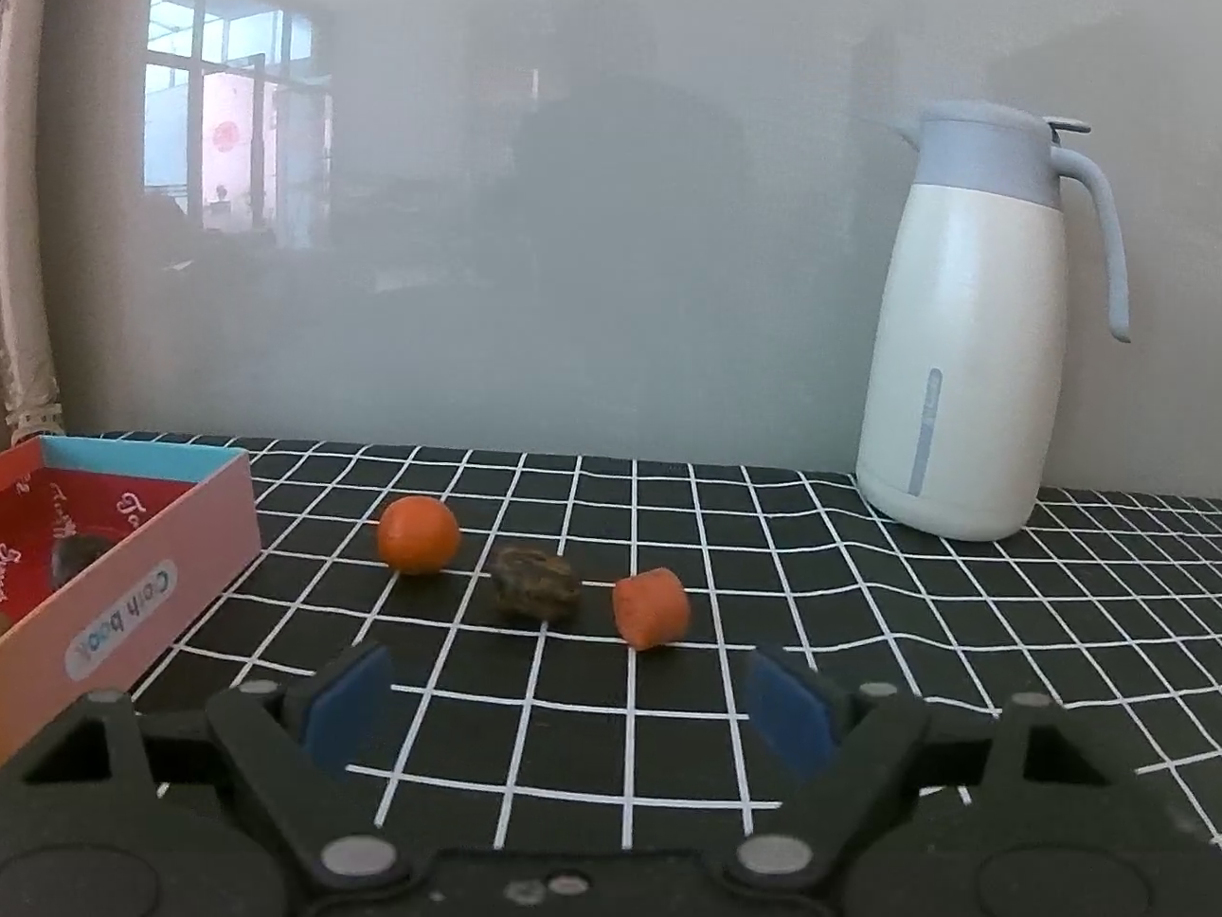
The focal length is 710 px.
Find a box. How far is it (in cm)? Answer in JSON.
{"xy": [177, 508], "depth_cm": 26.6}
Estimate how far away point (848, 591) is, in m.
0.333
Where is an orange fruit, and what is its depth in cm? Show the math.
Pixel: (420, 530)
Opposite edges: (377, 535), (459, 535)
Span in the image = 459 − 377 = 82 px
True span ≈ 4.0 cm
Distance from the camera = focal length × true span ÷ span in the image = 710 × 4.0 ÷ 82 = 34.6 cm
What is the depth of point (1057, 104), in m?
0.388
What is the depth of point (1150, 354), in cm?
44.2
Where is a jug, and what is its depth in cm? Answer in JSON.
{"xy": [966, 367], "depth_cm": 35.3}
